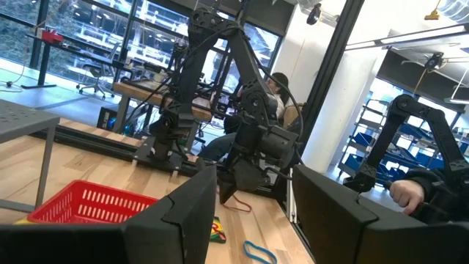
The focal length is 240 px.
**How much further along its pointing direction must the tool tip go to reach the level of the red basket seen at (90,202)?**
0.22 meters.

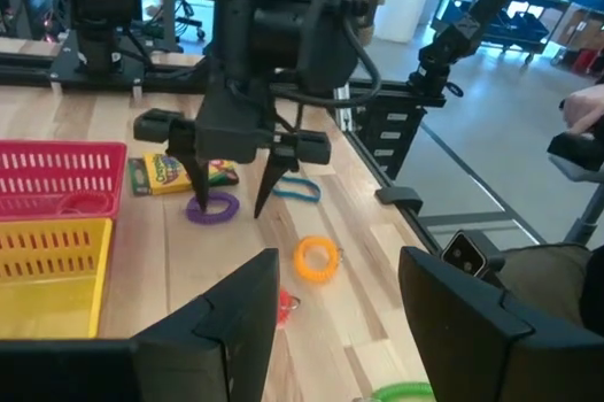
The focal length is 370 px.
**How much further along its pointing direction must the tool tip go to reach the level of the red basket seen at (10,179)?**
0.24 meters.

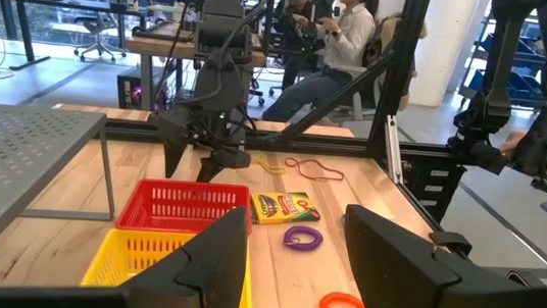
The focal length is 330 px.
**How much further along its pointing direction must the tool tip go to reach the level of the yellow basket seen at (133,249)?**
0.22 meters.

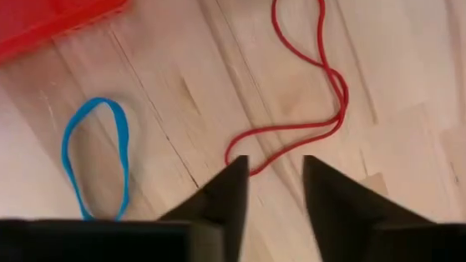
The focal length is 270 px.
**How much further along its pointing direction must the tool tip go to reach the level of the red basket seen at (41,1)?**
0.05 meters.

